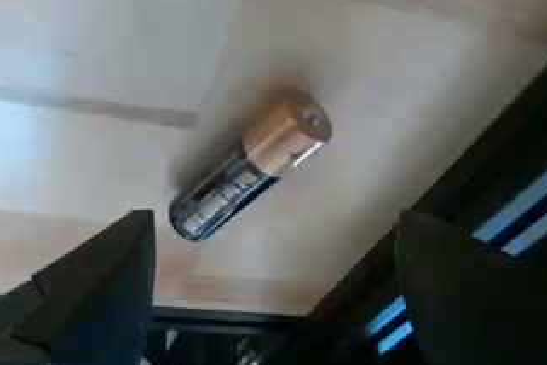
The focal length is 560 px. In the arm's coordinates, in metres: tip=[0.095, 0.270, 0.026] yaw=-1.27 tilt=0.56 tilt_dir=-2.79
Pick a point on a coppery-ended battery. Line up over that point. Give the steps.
Coppery-ended battery: pixel (288, 132)
Going straight down, the gripper lands at: (269, 139)
Error right in the image ≈ 0.004 m
Error up in the image ≈ 0.003 m
Image right, in the arm's axes = (cos(yaw), sin(yaw)) = (cos(-1.27), sin(-1.27)) = (0.296, -0.955)
Image up, in the arm's axes = (-sin(yaw), cos(yaw)) = (0.955, 0.296)
Move = error right × image right + error up × image up = 0.004 × (0.296, -0.955) + 0.003 × (0.955, 0.296) = (0.004, -0.003) m
Goal = tip + move = (0.095, 0.270) + (0.004, -0.003) = (0.099, 0.267) m
Distance to move = √(0.004² + (-0.003)²) = 0.005 m
Lined up to begin with (within 0.02 m)? 0.005 < 0.02, so yes
